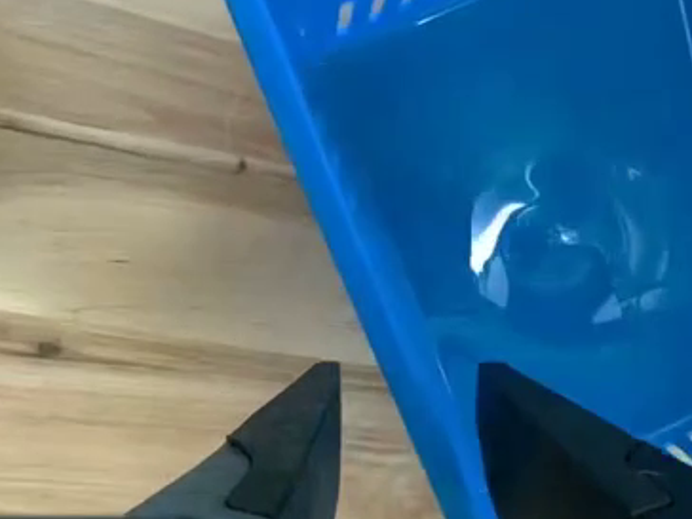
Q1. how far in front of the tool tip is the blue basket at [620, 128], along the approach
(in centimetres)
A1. about 4.9 centimetres

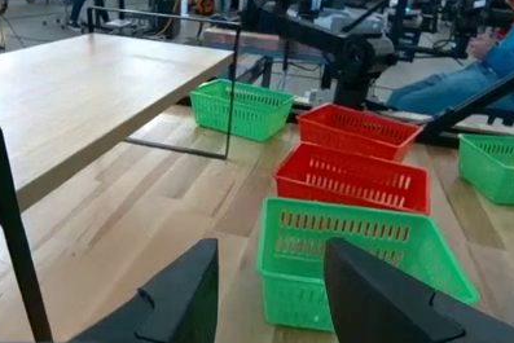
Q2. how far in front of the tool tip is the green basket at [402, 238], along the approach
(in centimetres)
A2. about 24.1 centimetres

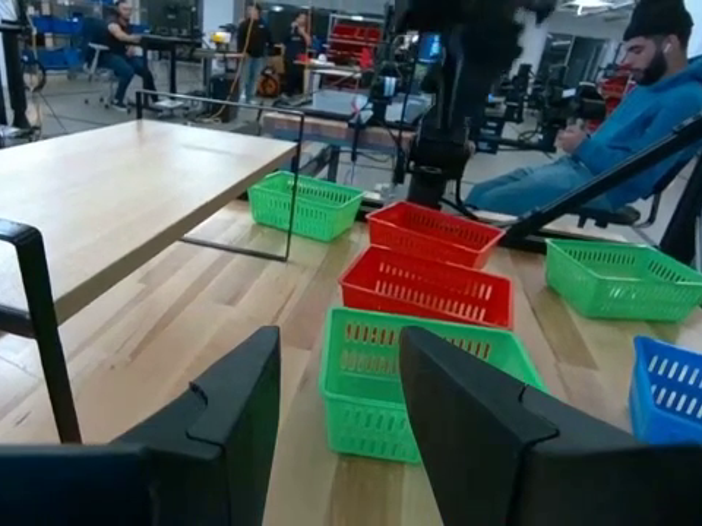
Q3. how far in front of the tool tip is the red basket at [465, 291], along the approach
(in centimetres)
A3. about 35.9 centimetres

